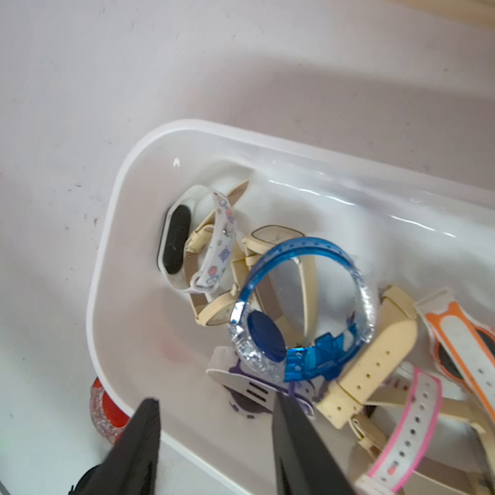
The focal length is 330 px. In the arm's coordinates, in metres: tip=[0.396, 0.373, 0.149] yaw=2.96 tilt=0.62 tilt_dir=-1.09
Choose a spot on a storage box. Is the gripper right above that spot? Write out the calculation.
Storage box: at (110, 238)
Going straight down, the gripper lands at: (303, 314)
Offset right in the picture ≈ -0.109 m
Offset up in the picture ≈ 0.044 m
Picture right, in the arm's axes = (cos(yaw), sin(yaw)) = (cos(2.96), sin(2.96)) = (-0.984, 0.181)
Picture up, in the arm's axes = (-sin(yaw), cos(yaw)) = (-0.181, -0.984)
Move = offset right * picture right + offset up * picture up = -0.109 * (-0.984, 0.181) + 0.044 * (-0.181, -0.984) = (0.099, -0.063) m
Target = tip + move = (0.396, 0.373) + (0.099, -0.063) = (0.495, 0.310) m
Length of the move = sqrt(0.099^2 + (-0.063)^2) = 0.117 m
Lined up (within 0.02 m)? 0.117 >= 0.02, so no
